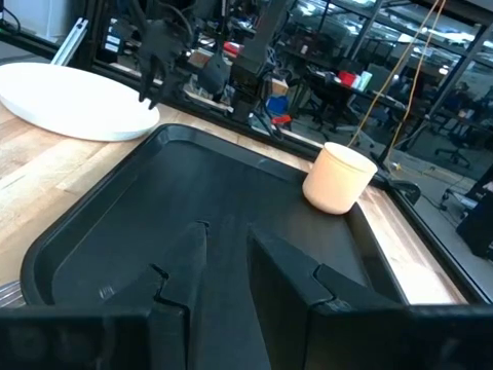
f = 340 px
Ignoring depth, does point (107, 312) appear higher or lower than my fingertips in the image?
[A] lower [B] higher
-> A
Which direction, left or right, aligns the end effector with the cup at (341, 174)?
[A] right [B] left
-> A
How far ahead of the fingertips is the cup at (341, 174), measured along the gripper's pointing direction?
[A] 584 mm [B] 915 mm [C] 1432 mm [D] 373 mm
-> D
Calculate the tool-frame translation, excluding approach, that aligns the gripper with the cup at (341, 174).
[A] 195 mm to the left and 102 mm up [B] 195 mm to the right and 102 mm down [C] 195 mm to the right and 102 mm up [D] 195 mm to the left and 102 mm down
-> B
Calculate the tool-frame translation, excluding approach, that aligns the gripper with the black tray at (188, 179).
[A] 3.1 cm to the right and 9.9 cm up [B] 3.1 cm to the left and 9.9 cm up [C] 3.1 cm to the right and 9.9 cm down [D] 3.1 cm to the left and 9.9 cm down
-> D
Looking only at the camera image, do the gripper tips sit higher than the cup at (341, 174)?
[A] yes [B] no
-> B
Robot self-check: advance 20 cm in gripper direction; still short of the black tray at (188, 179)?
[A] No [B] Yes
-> B
